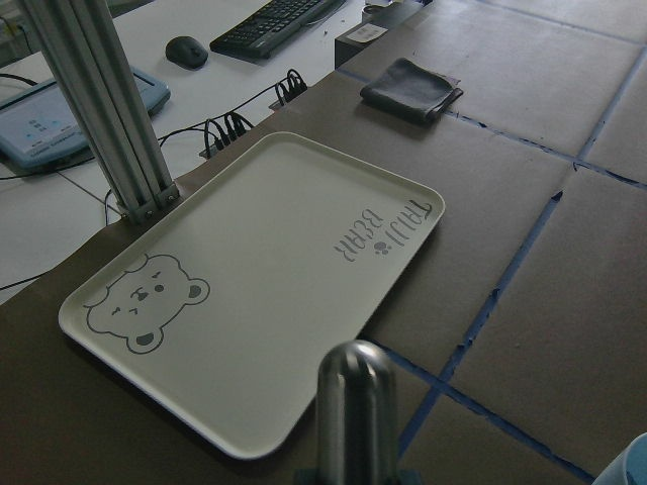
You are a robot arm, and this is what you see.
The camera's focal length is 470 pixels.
What's the 3D distance the spot at (587,85) to the spot at (97,338) in cm? Answer: I'd say 77.8 centimetres.
Calculate the distance from the spot at (407,94) to the spot at (321,38). Report lengths in cm. Answer: Looks like 43.7 centimetres.
Farther one, the spot at (587,85) or the spot at (593,243)? Answer: The spot at (587,85) is the farther one.
